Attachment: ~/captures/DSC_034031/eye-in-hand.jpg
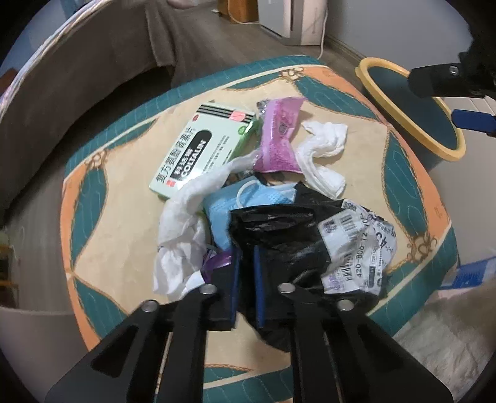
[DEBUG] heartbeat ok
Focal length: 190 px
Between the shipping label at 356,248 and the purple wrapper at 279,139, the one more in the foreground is the shipping label.
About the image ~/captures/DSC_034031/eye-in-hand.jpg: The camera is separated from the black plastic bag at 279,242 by 12 centimeters.
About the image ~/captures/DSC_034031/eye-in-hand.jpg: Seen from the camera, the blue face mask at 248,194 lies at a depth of 16 centimeters.
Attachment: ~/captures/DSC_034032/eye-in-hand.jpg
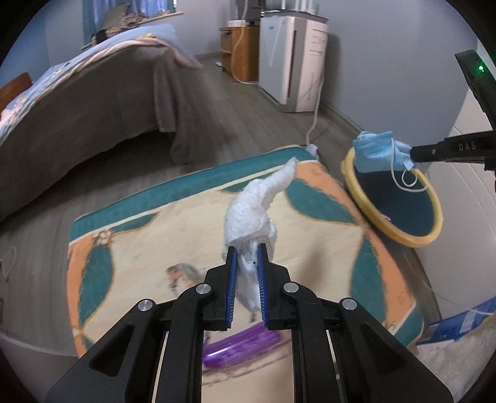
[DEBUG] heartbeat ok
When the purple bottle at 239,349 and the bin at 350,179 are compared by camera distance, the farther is the bin.
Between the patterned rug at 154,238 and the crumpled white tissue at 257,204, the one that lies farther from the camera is the patterned rug.
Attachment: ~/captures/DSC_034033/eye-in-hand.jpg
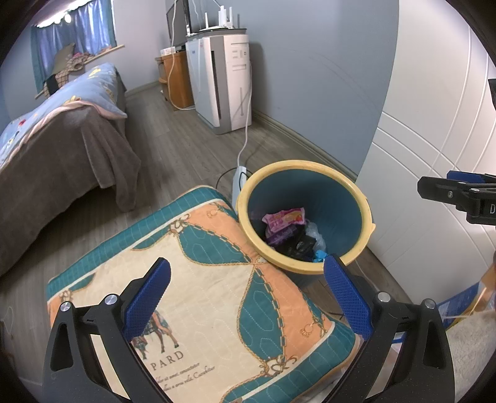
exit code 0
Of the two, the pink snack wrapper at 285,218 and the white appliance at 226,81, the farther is the white appliance.
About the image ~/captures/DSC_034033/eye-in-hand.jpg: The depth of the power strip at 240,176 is 67 centimeters.
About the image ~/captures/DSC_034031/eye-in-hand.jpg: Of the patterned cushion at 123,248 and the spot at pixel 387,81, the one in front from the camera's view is the patterned cushion at 123,248.
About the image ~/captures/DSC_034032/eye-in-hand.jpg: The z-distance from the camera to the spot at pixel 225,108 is 101 centimeters.
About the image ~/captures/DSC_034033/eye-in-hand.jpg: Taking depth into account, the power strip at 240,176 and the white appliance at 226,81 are 56 centimeters apart.
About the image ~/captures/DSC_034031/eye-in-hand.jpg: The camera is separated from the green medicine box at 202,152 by 18 centimeters.
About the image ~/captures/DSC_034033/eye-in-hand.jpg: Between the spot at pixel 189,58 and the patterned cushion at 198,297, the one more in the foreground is the patterned cushion at 198,297.
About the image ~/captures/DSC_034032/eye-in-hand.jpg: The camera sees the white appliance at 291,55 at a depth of 71 centimeters.
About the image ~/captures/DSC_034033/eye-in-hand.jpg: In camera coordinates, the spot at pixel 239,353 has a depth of 21 centimeters.
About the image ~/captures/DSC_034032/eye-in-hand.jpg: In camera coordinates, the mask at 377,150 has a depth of 18 centimeters.
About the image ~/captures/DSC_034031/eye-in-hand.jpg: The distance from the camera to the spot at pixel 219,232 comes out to 15 centimeters.
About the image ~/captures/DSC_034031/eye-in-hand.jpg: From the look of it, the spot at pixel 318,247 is 12 centimeters from the camera.
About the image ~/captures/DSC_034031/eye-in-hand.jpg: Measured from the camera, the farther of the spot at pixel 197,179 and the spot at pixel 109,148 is the spot at pixel 109,148.
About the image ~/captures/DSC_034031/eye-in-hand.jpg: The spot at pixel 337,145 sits 19 centimeters from the camera.
